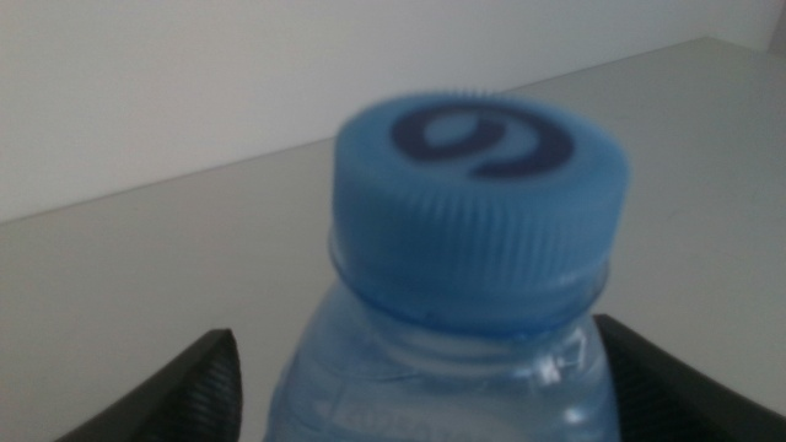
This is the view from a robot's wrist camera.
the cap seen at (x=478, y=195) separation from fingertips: 24.2 cm
